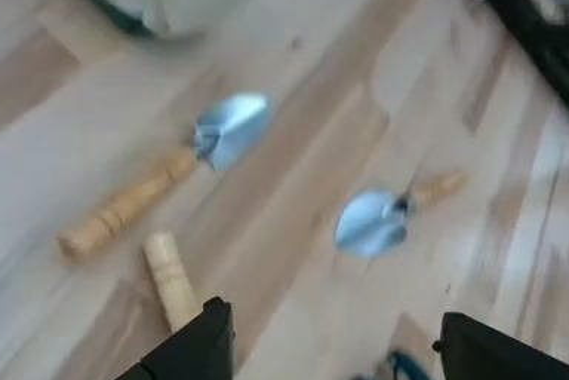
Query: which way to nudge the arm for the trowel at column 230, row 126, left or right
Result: left
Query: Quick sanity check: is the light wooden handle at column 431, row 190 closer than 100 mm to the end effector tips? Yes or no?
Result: no
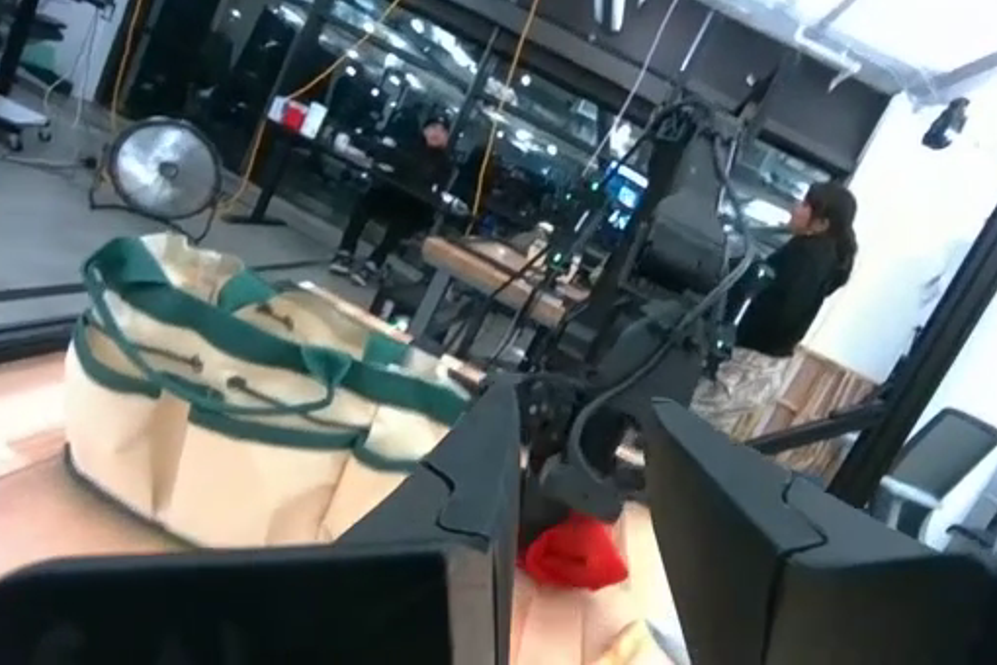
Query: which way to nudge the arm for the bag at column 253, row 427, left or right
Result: left
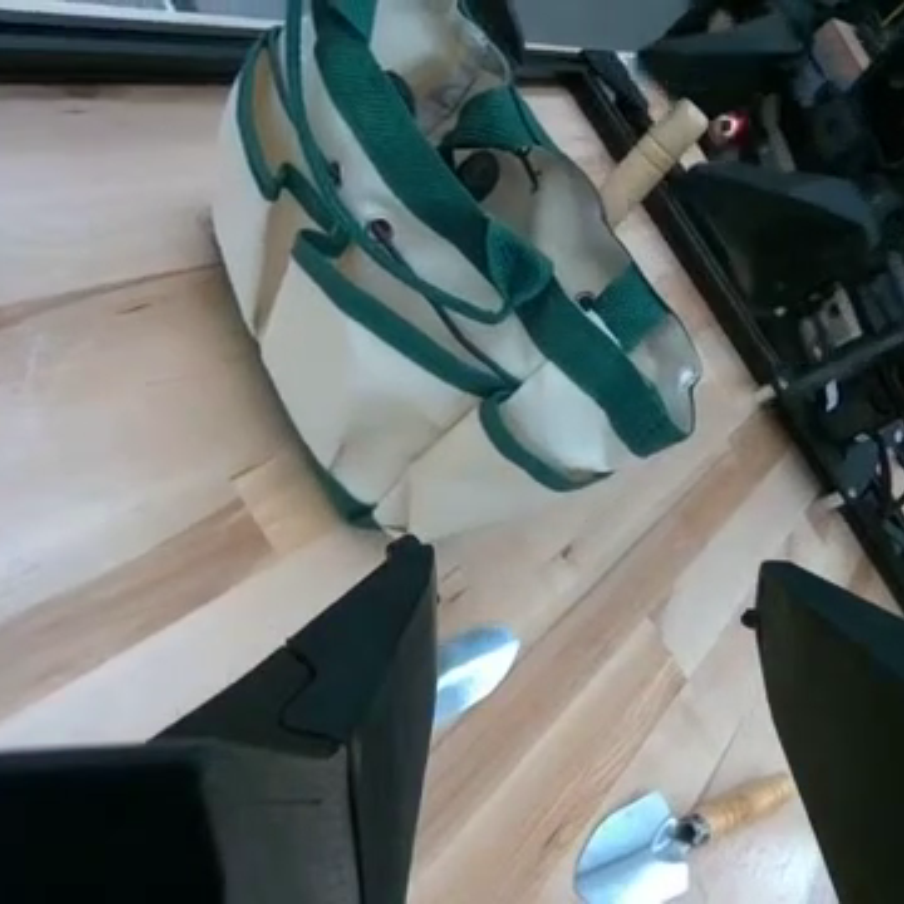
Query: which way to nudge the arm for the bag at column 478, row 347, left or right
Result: left
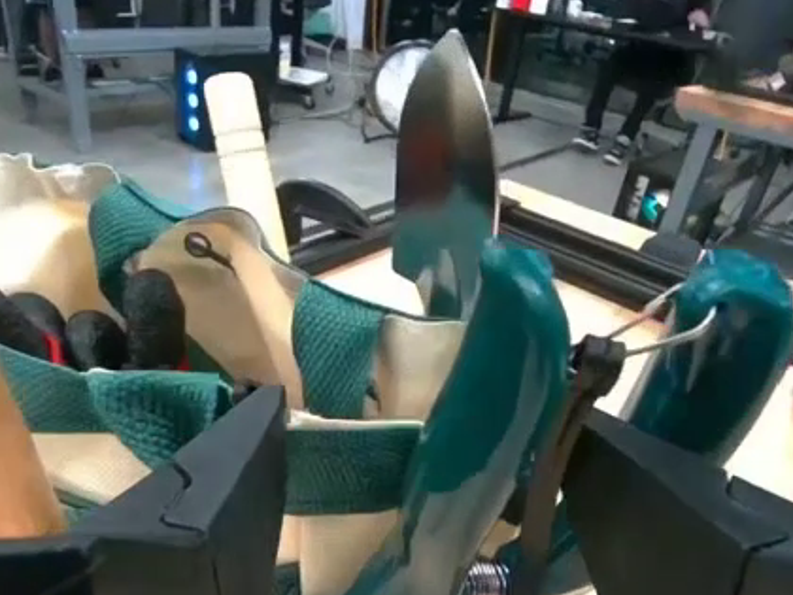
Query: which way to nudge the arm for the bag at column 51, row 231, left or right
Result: left
